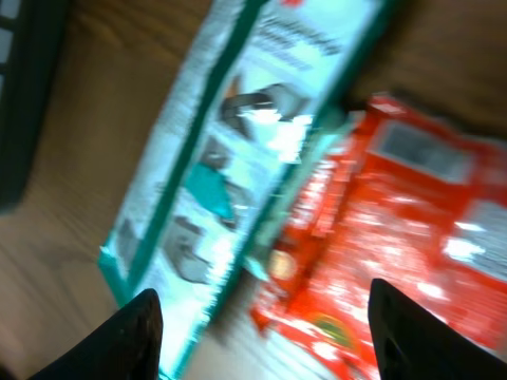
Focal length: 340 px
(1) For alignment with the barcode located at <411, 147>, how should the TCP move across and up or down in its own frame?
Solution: 7.4 cm to the right, 2.1 cm up
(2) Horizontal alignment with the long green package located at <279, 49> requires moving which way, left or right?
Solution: right
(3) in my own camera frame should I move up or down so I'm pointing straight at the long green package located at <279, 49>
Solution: up
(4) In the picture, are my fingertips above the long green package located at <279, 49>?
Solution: no
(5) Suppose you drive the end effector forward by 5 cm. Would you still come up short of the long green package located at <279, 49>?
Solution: yes
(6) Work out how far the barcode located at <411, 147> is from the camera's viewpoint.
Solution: 16.5 cm
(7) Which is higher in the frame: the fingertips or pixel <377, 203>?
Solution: pixel <377, 203>
